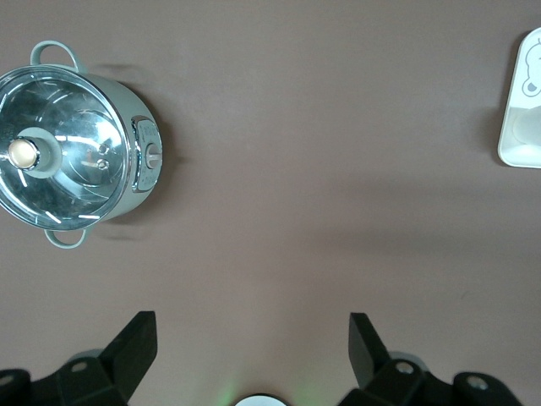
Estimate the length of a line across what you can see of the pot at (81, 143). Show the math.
Real size ~ 26.1 cm
Opposite edges: (16, 217), (114, 81)
Size in pixels = sqrt((114 - 16)**2 + (217 - 81)**2) = 168 px
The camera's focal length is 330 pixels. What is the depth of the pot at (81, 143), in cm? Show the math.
Distance = focal length * real size / size in pixels = 330 * 26.1 / 168 = 51.3 cm
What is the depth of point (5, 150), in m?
0.489
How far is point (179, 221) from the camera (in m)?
0.630
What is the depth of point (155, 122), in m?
0.594
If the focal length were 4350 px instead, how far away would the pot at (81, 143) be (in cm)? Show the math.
Distance = focal length * real size / size in pixels = 4350 * 26.1 / 168 = 675.8 cm
